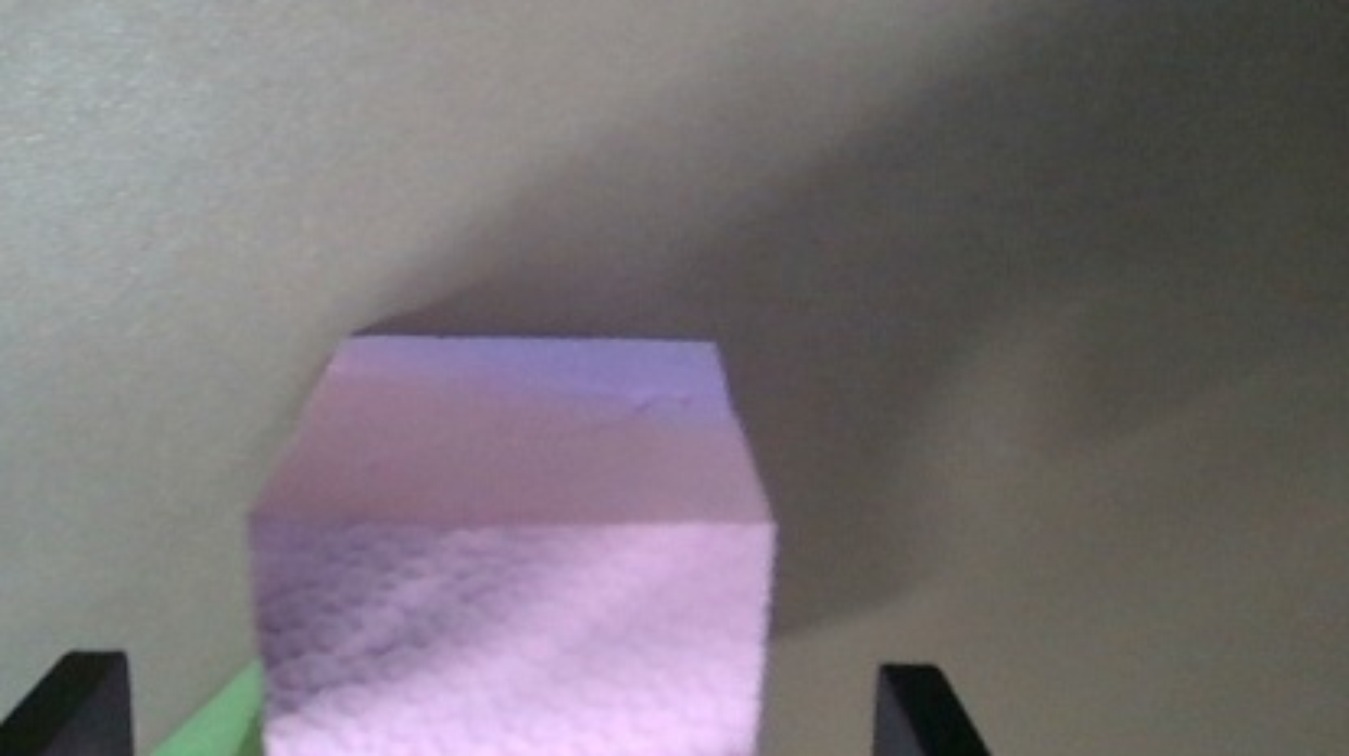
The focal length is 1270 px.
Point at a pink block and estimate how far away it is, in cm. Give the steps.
Position in the image: (513, 549)
Opposite edges: (263, 635), (764, 645)
Apparent span = √((764 − 263)² + (645 − 635)²) = 501 px
Real span ≈ 5.7 cm
Depth = focal length × real span ÷ apparent span = 1270 × 5.7 ÷ 501 = 14.4 cm
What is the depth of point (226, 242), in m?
0.201
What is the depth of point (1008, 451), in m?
0.208
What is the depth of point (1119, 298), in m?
0.200
